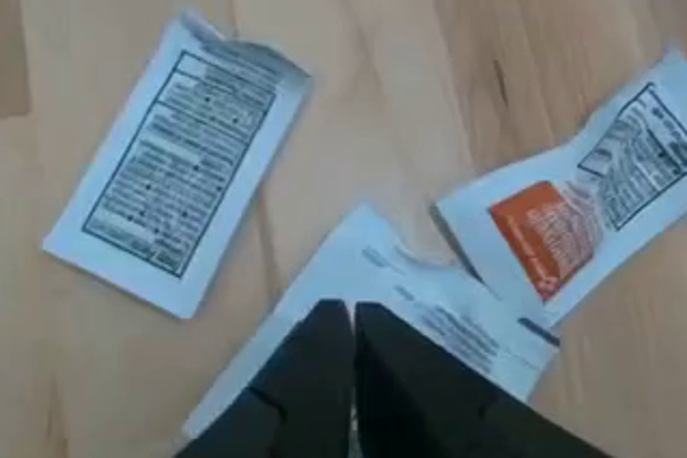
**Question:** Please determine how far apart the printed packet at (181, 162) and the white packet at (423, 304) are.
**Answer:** 0.055 m

